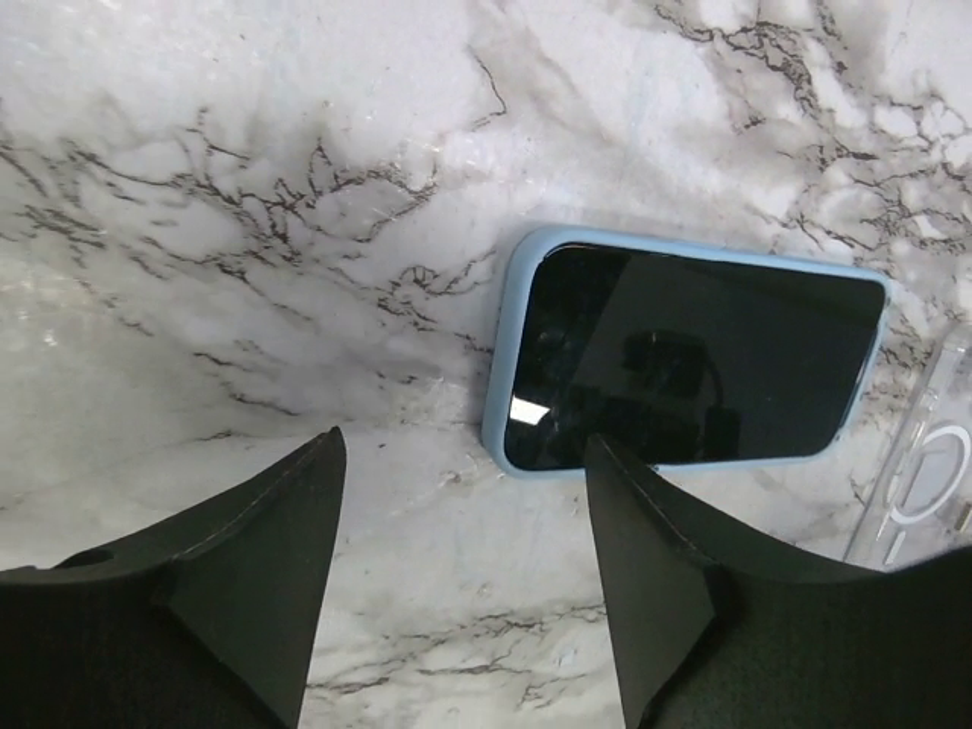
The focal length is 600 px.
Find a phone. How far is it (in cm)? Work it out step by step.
Location: (703, 356)
Edge pixels: (670, 469), (702, 246)
Span in pixels = √((702 − 670)² + (469 − 246)²) = 225 px
Real span ≈ 7.4 cm
Distance = focal length × real span ÷ span in pixels = 600 × 7.4 ÷ 225 = 19.7 cm
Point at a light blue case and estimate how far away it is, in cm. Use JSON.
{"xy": [541, 242], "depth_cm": 15.7}
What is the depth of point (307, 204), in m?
0.142
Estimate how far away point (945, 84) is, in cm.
20.6
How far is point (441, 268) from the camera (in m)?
0.159
